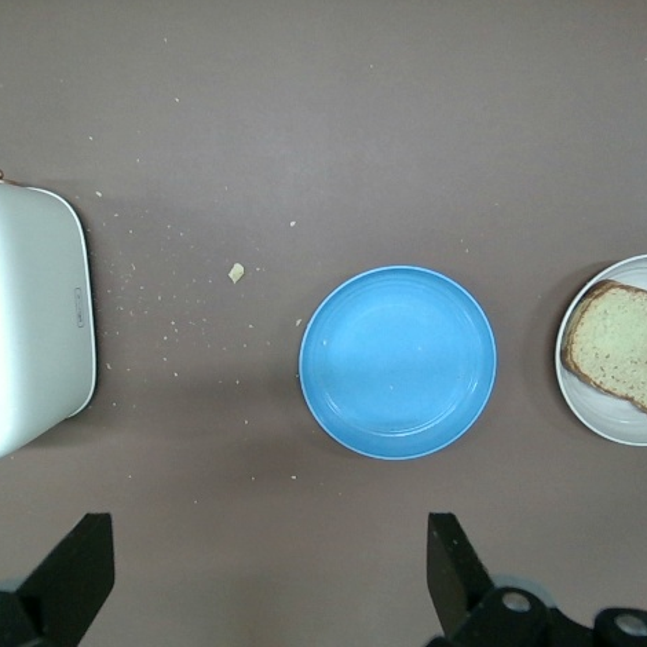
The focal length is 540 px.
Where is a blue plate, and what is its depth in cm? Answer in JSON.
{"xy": [398, 361], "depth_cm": 55.2}
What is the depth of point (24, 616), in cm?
10.1
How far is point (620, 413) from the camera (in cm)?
55.5
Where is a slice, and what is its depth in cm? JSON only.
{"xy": [633, 344], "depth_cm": 53.5}
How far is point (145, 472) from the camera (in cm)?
57.0
